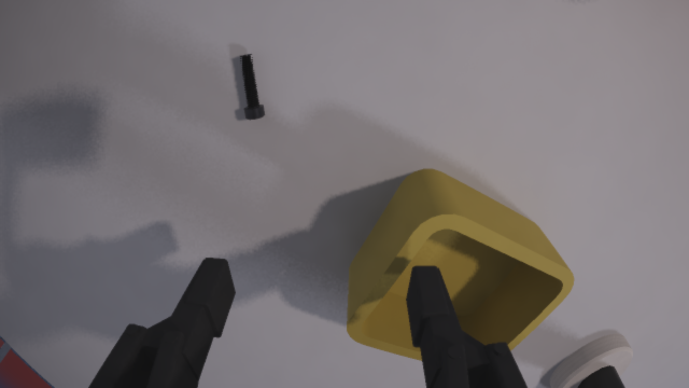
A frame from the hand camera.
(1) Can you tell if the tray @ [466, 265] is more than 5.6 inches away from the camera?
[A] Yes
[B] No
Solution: [A] Yes
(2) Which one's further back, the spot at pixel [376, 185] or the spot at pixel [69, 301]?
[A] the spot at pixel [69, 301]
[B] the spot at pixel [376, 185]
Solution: [A] the spot at pixel [69, 301]
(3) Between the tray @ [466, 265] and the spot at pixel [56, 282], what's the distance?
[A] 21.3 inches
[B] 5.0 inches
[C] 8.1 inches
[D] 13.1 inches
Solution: [D] 13.1 inches
